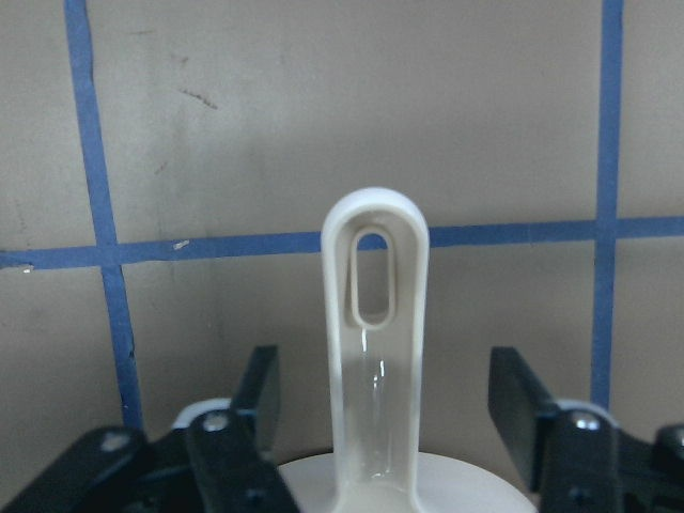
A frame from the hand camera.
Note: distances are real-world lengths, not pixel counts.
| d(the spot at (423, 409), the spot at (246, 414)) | 15.0cm |
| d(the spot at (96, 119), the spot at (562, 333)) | 23.8cm |
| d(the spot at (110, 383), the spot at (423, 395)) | 15.2cm |
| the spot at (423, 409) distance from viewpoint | 24.2cm |
